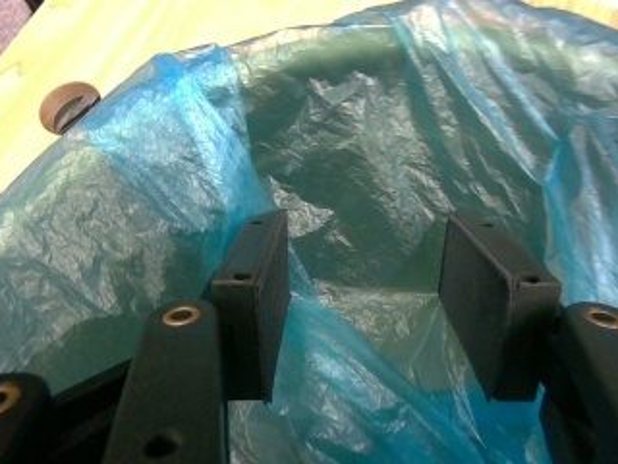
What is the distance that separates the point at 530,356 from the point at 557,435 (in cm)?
1.3

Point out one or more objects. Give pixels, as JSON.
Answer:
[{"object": "bag", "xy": [354, 145]}]

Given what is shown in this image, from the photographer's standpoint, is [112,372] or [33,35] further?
[33,35]

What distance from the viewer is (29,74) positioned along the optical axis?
0.35 m

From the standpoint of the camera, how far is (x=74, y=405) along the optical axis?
0.207 feet

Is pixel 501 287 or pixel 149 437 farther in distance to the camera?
pixel 501 287

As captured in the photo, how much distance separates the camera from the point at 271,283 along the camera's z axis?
0.08m

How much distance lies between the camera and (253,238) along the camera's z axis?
0.09 metres

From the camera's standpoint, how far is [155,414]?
0.05m

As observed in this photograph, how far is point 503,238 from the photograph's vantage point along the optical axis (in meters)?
0.09

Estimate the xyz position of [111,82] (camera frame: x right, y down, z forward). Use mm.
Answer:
(-160, -121, 345)

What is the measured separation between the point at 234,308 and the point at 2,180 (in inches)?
13.18

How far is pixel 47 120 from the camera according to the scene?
33.9 centimetres

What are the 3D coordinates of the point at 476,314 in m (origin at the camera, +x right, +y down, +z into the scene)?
(0.035, 0.017, 0.085)

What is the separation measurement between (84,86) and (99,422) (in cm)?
35.3

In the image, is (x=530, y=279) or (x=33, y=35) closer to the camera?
(x=530, y=279)

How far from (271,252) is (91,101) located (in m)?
0.32

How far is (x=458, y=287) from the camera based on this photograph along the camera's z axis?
94 millimetres
